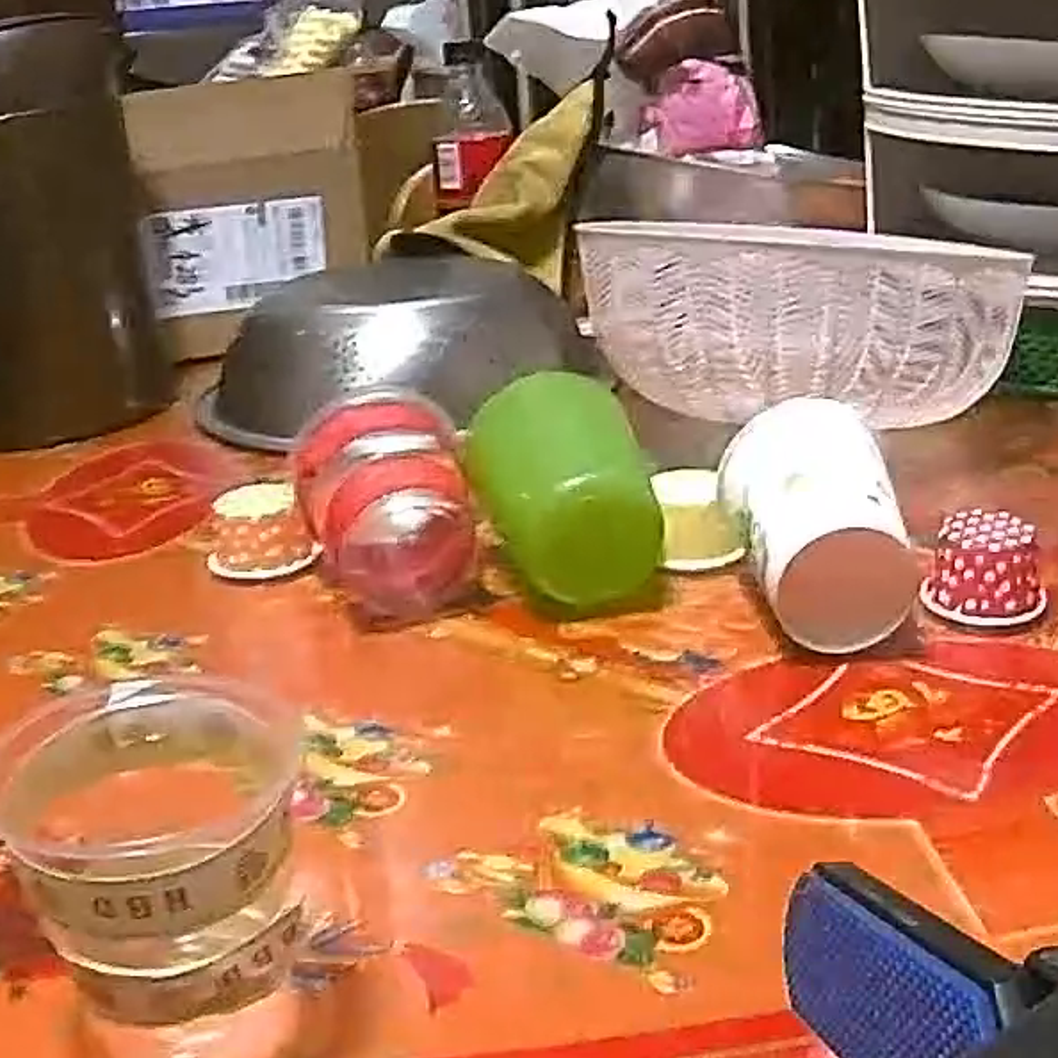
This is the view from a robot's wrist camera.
If you're looking at the white paper cup located at <804, 480> in the image and want to look at the green cup located at <556, 463> next, which way do you shift your gaze, right or left?
left
In the camera image, the white paper cup located at <804, 480> is absent from which side of the green cup located at <556, 463>: right or left?
left
